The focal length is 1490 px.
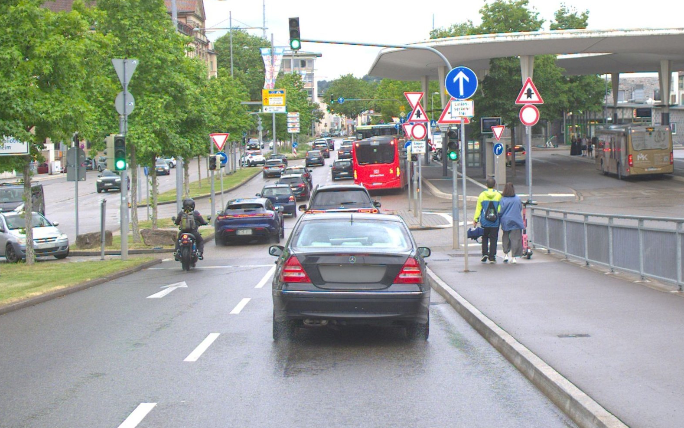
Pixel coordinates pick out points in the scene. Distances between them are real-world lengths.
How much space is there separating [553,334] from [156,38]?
30050mm

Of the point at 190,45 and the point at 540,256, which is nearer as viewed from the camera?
the point at 540,256

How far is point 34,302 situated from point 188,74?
23967 mm

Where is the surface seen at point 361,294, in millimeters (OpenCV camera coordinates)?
(197, 794, 14830)

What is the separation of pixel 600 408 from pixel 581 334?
17.0ft

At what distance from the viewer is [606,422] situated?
30.7 ft

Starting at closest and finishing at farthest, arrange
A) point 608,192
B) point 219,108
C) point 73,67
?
1. point 73,67
2. point 219,108
3. point 608,192

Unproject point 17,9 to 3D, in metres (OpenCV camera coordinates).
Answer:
(-5.62, -3.52, 25.80)

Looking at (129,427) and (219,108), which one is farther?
(219,108)

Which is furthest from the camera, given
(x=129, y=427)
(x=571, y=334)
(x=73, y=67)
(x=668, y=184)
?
(x=668, y=184)

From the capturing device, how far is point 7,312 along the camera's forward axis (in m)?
19.7

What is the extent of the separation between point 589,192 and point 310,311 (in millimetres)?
59834

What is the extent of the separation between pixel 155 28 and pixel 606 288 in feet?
81.7

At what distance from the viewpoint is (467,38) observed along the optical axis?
79.4m

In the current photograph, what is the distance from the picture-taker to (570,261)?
3006cm

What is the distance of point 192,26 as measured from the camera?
54098 mm

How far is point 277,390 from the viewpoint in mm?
12022

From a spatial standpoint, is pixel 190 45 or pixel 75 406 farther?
pixel 190 45

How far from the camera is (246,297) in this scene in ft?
76.8

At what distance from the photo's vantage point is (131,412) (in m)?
10.8

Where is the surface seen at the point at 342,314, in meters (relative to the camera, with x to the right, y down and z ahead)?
(0.00, 0.99, 14.76)

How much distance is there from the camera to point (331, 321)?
14.9 meters

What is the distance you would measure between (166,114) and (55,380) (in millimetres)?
32031
